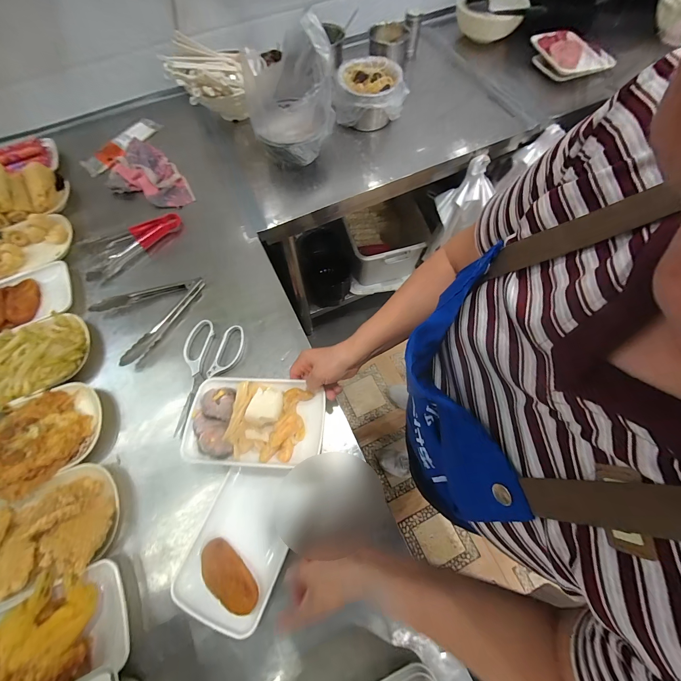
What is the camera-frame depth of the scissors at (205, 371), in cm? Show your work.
Edges: (245, 341), (174, 432)
True size across the view ≈ 20.7 cm
Size in pixels = √((245 − 174)² + (432 − 341)²) = 115 px
Focal length ≈ 300 px
Depth = focal length × true size ÷ size in pixels = 300 × 20.7 ÷ 115 = 54.0 cm
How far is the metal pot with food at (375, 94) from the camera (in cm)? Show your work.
Edges: (370, 56), (370, 131)
True size across the view ≈ 20.0 cm
Size in pixels = 131 − 56 = 75 px
Depth = focal length × true size ÷ size in pixels = 300 × 20.0 ÷ 75 = 80.0 cm
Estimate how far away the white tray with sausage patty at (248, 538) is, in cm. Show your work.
Edges: (278, 472), (202, 623)
True size across the view ≈ 24.7 cm
Size in pixels = √((278 − 202)² + (623 − 472)²) = 169 px
Depth = focal length × true size ÷ size in pixels = 300 × 24.7 ÷ 169 = 43.8 cm
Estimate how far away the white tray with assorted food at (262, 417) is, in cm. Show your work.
Edges: (188, 420), (323, 427)
True size across the view ≈ 20.5 cm
Size in pixels = √((323 − 188)² + (427 − 420)²) = 135 px
Depth = focal length × true size ÷ size in pixels = 300 × 20.5 ÷ 135 = 45.6 cm
